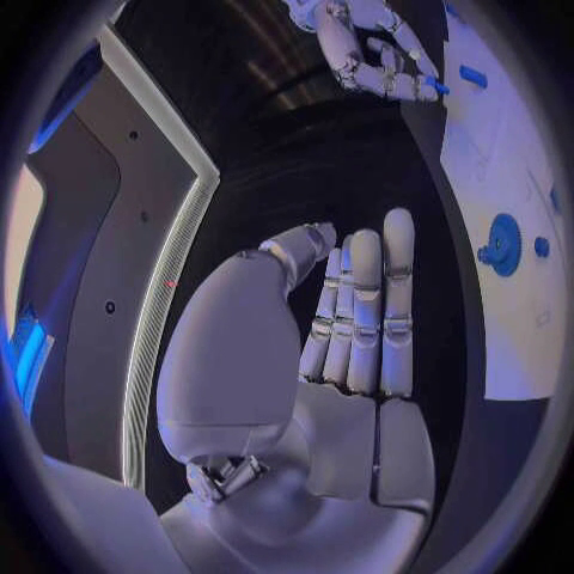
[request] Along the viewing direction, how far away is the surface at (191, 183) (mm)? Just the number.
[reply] 1381
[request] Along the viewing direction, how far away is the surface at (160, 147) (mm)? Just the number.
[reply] 1074
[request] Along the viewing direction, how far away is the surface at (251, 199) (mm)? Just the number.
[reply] 1074
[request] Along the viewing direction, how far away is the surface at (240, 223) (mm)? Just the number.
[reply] 1049
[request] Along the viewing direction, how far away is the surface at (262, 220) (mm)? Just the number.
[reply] 943
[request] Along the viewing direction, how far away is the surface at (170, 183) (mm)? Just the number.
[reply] 1199
